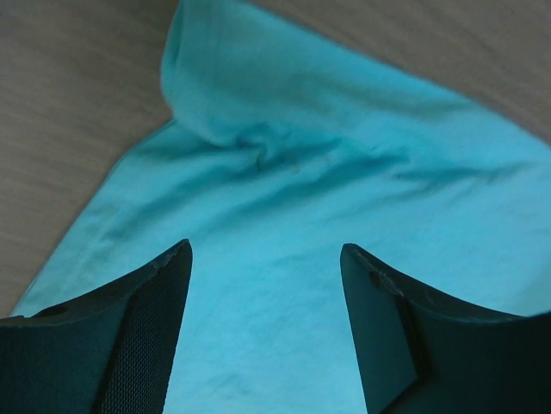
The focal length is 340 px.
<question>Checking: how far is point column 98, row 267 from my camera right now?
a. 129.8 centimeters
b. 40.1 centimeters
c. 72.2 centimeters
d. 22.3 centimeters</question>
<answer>d</answer>
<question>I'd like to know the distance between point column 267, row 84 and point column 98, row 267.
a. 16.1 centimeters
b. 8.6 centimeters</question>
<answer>a</answer>
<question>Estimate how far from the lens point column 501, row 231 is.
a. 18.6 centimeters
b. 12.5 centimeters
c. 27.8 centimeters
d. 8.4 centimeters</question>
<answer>c</answer>
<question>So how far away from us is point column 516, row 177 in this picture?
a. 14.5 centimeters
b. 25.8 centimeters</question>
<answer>b</answer>
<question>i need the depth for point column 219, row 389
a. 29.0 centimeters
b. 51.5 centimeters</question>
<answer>a</answer>
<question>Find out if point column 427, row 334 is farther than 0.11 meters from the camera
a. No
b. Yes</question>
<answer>a</answer>
